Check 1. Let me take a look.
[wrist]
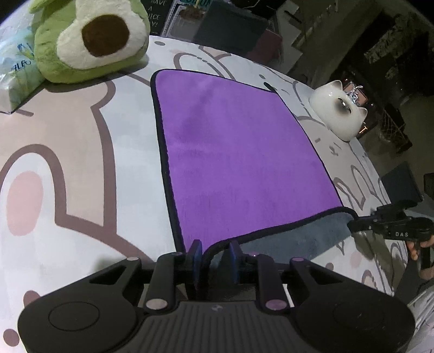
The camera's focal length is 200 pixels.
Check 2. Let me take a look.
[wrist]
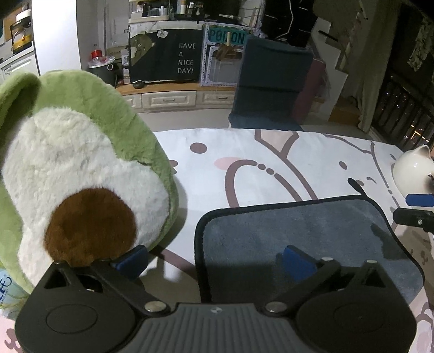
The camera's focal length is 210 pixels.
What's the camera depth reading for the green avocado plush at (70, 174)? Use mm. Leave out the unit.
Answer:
106
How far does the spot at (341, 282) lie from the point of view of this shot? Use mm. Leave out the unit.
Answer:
78
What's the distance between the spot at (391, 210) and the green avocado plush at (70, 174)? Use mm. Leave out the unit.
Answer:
453
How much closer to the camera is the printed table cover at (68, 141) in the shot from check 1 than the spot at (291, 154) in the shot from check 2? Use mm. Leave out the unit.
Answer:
164
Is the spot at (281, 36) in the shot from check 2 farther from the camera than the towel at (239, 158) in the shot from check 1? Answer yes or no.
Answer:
yes
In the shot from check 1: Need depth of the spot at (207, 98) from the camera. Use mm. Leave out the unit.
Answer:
277
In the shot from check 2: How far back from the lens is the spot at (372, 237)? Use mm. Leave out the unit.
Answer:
216
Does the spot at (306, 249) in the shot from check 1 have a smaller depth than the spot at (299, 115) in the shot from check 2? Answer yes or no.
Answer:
yes
